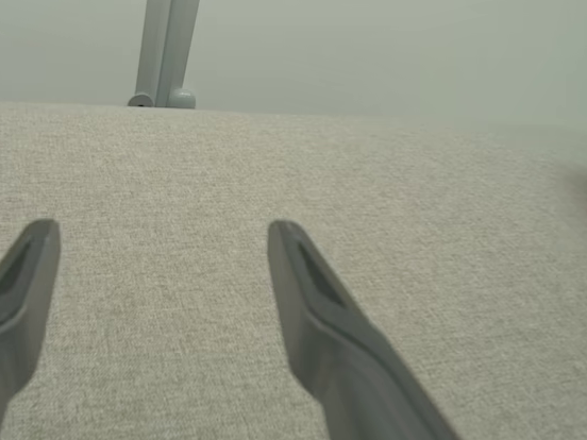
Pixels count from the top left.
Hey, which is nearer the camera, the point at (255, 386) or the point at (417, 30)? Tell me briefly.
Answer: Closer: the point at (255, 386)
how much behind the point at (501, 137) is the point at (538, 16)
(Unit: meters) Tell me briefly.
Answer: 0.424 meters more distance.
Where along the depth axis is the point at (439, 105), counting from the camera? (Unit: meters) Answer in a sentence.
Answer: The point at (439, 105) sits about 0.957 meters away.
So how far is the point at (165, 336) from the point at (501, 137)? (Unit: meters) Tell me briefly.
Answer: Looks like 0.408 meters.
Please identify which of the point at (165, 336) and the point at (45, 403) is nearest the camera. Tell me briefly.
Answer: Closer: the point at (45, 403)
